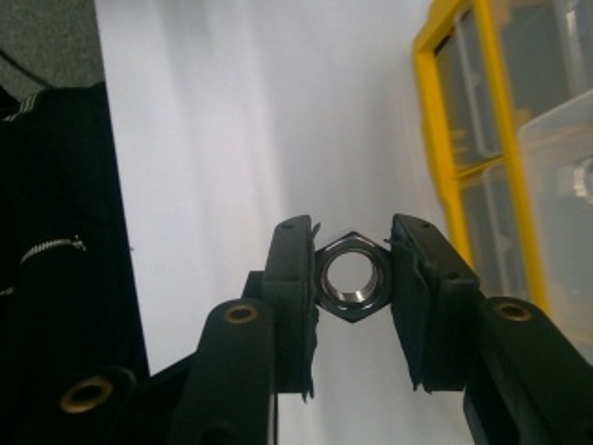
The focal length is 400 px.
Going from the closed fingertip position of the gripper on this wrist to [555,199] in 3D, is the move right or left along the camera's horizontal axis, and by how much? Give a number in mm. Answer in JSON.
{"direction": "right", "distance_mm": 145}

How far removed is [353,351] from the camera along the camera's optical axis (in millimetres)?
367

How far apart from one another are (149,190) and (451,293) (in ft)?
1.085

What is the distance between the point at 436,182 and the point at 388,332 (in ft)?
0.485

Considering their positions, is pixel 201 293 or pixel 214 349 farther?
pixel 201 293

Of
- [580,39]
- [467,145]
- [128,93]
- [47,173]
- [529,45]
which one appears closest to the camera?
[580,39]

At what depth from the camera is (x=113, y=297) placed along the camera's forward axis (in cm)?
38.8

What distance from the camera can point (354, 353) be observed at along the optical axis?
367 millimetres

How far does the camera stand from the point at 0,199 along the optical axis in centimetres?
34.5

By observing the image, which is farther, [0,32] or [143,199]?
[0,32]

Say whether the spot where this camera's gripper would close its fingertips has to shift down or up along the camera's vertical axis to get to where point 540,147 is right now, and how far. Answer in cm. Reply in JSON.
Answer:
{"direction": "up", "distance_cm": 5.4}

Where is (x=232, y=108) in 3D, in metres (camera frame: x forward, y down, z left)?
(0.373, -0.105, 0.058)

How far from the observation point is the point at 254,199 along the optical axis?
14.50 inches

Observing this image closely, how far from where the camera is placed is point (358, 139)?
14.99 inches

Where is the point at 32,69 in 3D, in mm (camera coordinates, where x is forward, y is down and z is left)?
(1003, -372, 640)

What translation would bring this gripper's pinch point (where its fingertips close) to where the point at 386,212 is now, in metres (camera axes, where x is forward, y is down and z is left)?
(0.267, -0.016, -0.071)

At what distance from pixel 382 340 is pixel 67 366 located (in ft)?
0.887

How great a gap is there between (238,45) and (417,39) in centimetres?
16.6

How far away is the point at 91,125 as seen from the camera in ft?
1.423

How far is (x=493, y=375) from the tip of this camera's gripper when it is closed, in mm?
56

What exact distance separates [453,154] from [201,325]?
10.67 inches

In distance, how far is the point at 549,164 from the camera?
0.784 ft

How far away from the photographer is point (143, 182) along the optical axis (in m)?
0.360

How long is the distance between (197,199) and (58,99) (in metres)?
0.232

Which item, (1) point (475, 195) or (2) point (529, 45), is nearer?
(2) point (529, 45)

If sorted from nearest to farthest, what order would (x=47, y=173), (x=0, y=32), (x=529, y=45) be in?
(x=529, y=45)
(x=47, y=173)
(x=0, y=32)

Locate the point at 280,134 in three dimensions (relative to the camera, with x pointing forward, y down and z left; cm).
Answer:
(37.5, -8.2, 1.4)
